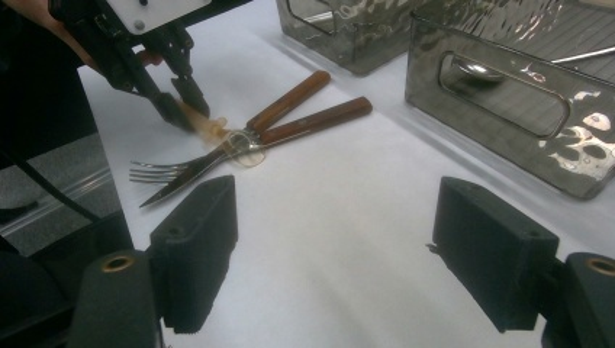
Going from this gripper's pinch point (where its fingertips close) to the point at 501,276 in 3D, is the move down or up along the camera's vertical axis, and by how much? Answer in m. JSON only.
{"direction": "down", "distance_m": 0.017}

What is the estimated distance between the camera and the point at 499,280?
0.239 feet

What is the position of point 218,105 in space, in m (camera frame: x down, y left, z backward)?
(-0.069, 0.088, -0.314)

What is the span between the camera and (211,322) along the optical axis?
0.179 m

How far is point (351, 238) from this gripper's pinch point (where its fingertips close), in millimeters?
97

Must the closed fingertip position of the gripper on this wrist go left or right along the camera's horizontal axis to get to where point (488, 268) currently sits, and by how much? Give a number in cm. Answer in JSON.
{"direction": "right", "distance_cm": 3.5}

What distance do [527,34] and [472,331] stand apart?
0.997 ft

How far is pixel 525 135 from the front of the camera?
0.197 meters

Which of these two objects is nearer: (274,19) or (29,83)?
(274,19)

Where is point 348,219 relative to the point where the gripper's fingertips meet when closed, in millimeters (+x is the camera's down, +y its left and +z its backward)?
(24, -19, -97)

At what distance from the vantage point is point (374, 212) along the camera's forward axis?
21.1 centimetres

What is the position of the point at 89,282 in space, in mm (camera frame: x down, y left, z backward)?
(20, 41, -59)

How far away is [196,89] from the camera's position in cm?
28.6

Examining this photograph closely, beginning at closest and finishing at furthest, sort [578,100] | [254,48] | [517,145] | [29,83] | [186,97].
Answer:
1. [578,100]
2. [517,145]
3. [186,97]
4. [254,48]
5. [29,83]

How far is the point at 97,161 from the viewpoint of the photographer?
1203 mm

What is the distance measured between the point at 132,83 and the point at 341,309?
0.226 metres

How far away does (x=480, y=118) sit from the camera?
21.8 cm

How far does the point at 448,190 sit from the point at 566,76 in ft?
0.412

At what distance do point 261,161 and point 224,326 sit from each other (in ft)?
0.410

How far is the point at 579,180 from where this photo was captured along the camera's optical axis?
18.6cm

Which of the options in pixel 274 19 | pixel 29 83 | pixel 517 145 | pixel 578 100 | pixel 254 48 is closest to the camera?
pixel 578 100

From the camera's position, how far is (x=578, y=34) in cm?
30.3

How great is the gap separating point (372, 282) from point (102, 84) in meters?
0.376

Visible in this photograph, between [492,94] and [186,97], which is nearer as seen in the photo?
[492,94]

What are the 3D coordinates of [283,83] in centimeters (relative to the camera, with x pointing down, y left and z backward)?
(-9.3, 2.4, -32.4)

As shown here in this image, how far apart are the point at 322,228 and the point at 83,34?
0.683 feet

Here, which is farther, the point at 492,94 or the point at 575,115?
the point at 492,94
